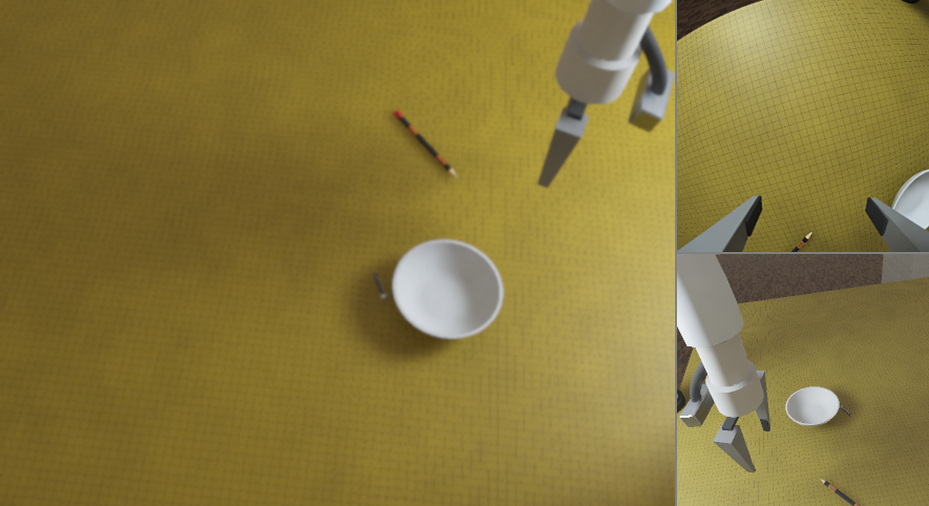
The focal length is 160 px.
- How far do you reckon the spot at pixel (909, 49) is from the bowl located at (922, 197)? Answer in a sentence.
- Taking depth into account, the spot at pixel (909, 49) and the bowl located at (922, 197) are 0.225 m apart.
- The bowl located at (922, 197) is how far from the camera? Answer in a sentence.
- Measured from the camera, the bowl located at (922, 197) is 0.190 m away.
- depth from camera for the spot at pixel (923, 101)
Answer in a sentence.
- From the viewpoint of this photo, the spot at pixel (923, 101) is 0.185 m away.
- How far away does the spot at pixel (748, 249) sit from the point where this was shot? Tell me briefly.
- The spot at pixel (748, 249) sits 0.188 m from the camera.
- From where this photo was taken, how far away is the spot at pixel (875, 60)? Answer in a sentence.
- The spot at pixel (875, 60) is at a depth of 0.179 m.
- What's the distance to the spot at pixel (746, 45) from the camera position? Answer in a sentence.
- Looking through the camera, the spot at pixel (746, 45) is about 0.172 m away.
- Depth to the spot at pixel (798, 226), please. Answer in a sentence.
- The camera sees the spot at pixel (798, 226) at a depth of 0.188 m.
